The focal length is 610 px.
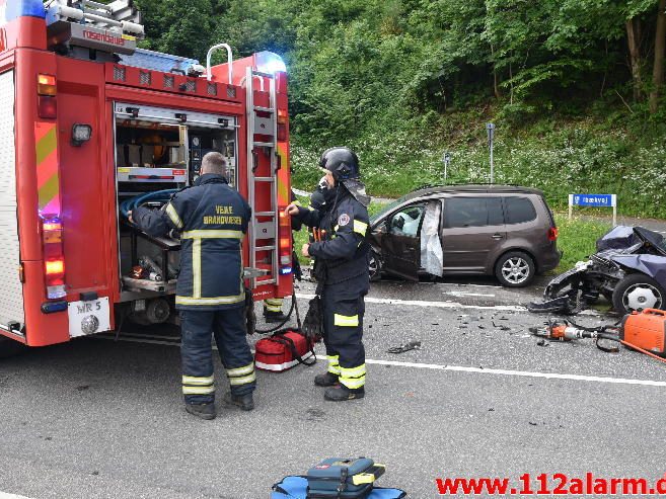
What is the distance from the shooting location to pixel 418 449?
3.87m

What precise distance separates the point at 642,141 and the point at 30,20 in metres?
18.9

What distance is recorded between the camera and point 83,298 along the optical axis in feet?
14.0

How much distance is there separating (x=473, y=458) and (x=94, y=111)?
3.45 m

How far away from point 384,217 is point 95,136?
6.14 m

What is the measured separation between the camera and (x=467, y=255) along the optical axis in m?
9.76

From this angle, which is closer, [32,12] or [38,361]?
[32,12]

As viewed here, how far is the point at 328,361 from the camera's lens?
5290 millimetres

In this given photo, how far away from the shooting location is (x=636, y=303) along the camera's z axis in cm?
729

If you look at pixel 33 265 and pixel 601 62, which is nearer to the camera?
pixel 33 265

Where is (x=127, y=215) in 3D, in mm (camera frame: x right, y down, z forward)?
(-1565, -262, 4619)

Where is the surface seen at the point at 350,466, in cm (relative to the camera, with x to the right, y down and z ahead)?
(9, 111, 315)

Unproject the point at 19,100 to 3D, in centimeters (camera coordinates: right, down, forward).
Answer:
(-202, -96, 390)

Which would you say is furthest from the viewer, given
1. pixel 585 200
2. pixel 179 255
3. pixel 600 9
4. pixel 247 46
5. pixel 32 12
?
pixel 247 46

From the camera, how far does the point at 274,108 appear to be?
17.9 ft

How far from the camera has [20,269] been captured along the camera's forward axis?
13.3 ft

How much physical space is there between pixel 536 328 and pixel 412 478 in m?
3.93

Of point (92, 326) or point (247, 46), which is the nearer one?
point (92, 326)

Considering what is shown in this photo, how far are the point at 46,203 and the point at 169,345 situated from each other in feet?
7.84

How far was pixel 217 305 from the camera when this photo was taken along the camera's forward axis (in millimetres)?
4305

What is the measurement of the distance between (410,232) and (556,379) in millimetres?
4632

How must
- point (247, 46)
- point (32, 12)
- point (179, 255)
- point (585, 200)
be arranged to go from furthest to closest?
1. point (247, 46)
2. point (585, 200)
3. point (179, 255)
4. point (32, 12)

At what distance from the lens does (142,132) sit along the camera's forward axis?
203 inches
